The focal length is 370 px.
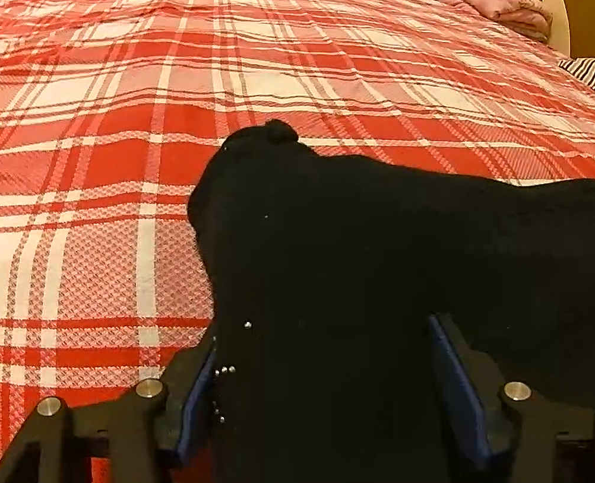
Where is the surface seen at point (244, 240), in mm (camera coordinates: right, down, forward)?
(-17, 0, 116)

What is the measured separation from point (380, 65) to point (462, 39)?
35.6 centimetres

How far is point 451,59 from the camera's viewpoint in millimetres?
386

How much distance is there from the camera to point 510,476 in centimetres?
4.6

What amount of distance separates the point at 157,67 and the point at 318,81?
0.124 m

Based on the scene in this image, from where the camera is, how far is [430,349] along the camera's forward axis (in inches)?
4.01

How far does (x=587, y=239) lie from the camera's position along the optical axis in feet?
0.444

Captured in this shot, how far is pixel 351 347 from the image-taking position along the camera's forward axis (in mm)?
100

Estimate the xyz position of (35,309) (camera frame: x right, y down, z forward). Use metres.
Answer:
(-0.098, 0.026, 0.108)

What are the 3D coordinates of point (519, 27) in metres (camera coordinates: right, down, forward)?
(0.719, -0.704, 0.883)

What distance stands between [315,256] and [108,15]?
0.426 metres

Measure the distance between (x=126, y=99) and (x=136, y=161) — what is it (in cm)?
7.1

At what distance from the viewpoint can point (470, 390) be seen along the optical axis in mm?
73

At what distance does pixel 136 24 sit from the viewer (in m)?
0.314

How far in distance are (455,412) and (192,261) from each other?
10.2 cm

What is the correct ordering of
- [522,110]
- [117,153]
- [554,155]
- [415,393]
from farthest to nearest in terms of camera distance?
[522,110], [554,155], [117,153], [415,393]

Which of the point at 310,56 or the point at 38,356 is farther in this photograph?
the point at 310,56

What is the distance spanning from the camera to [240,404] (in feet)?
0.270

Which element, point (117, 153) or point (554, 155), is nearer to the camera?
point (117, 153)

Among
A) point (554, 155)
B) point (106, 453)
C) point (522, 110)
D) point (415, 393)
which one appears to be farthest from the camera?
point (522, 110)

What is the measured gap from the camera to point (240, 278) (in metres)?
0.106

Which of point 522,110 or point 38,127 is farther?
point 522,110

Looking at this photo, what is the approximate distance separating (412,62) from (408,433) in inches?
14.29
